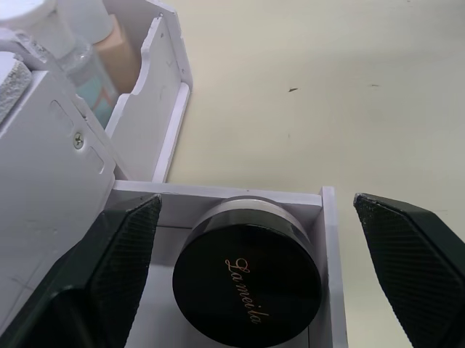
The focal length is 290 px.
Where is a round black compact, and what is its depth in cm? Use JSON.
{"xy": [247, 281], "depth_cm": 9.3}
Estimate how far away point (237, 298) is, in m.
0.095
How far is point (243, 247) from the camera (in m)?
0.090
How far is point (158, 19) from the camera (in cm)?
17.0
